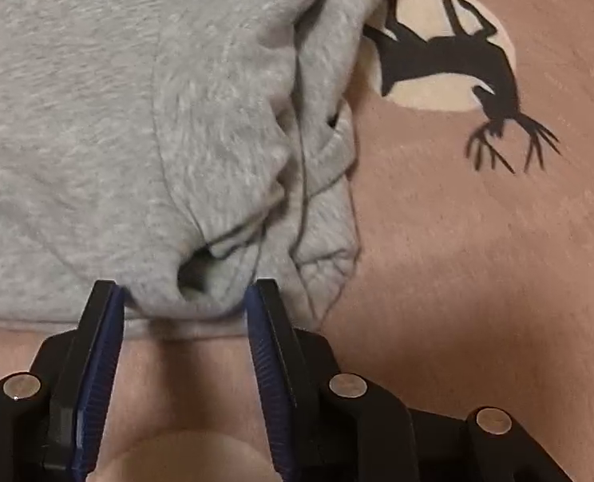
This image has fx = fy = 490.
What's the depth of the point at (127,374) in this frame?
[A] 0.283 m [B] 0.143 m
B
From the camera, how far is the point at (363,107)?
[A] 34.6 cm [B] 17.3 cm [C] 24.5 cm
B
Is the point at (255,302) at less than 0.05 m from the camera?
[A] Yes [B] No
B
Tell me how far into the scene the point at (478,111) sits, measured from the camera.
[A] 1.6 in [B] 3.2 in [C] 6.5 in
C
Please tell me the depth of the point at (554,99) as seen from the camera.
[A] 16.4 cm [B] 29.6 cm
A
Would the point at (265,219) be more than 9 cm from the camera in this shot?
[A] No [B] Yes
B
